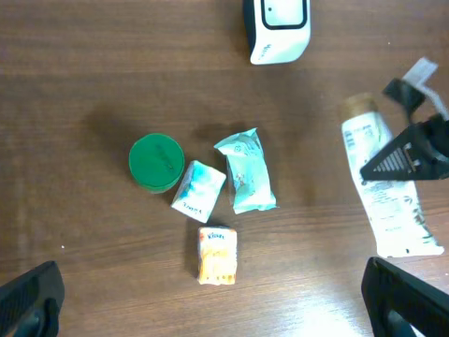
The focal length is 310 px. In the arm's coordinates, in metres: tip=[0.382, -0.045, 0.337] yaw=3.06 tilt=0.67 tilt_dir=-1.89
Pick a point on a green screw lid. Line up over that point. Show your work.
Green screw lid: pixel (156, 159)
Going straight down, the gripper lands at: (168, 238)
Gap right in the image ≈ -0.022 m
Gap up in the image ≈ 0.095 m
Image right, in the arm's axes = (cos(yaw), sin(yaw)) = (cos(3.06), sin(3.06)) = (-0.997, 0.082)
Image up, in the arm's axes = (-sin(yaw), cos(yaw)) = (-0.082, -0.997)
Move = gap right × image right + gap up × image up = -0.022 × (-0.997, 0.082) + 0.095 × (-0.082, -0.997) = (0.014, -0.097) m
Target = tip + move = (0.382, -0.045) + (0.014, -0.097) = (0.396, -0.142) m
Distance to move = √(0.014² + (-0.097)²) = 0.098 m
Lined up before the move (within 0.02 m)? 0.098 ≥ 0.02, so no
